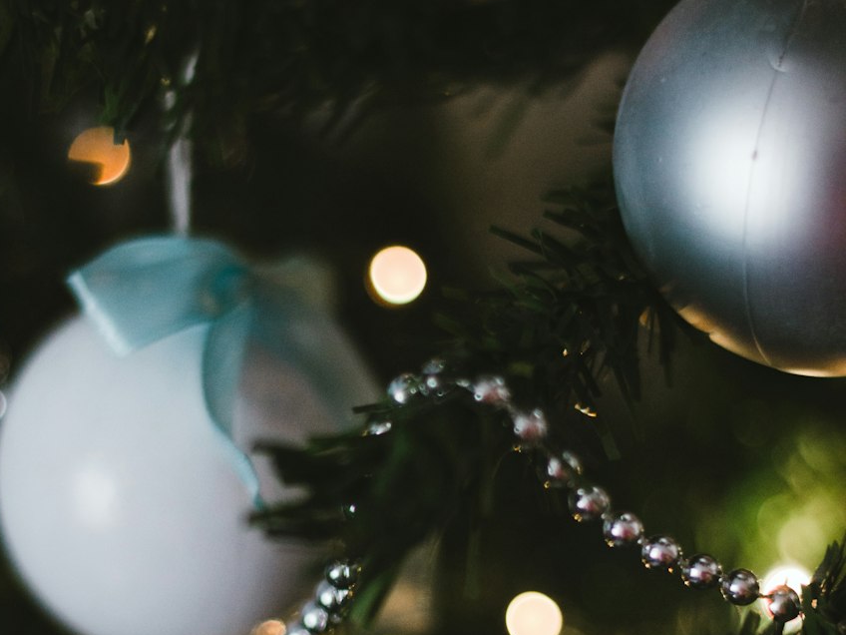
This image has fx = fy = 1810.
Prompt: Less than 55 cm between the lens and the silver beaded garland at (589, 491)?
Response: yes

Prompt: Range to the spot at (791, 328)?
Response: 30.1 cm.

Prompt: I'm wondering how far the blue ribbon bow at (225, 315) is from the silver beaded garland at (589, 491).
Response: Best guess: 10.2 cm.

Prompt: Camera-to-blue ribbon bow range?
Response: Maybe 38.1 cm.

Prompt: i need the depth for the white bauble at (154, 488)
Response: It's roughly 37.6 cm from the lens.

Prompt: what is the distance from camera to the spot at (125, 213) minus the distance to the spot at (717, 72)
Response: By about 18.7 cm.

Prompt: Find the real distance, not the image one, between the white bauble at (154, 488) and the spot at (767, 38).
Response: It comes to 15.5 cm.

